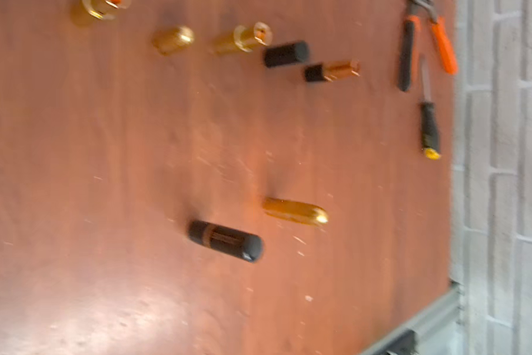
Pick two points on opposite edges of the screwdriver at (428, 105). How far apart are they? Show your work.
Physical size ≈ 13.7 cm
Edges: (428, 73), (430, 158)
Apparent size = √((430 − 428)² + (158 − 73)²) = 85 px
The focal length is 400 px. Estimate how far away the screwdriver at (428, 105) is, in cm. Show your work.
Distance = focal length × physical size / apparent size = 400 × 13.7 / 85 = 64.5 cm
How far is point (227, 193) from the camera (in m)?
0.383
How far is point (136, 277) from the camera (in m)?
0.322
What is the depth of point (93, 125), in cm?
29.5
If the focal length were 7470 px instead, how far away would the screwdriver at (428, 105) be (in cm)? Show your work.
Distance = focal length × physical size / apparent size = 7470 × 13.7 / 85 = 1204.0 cm
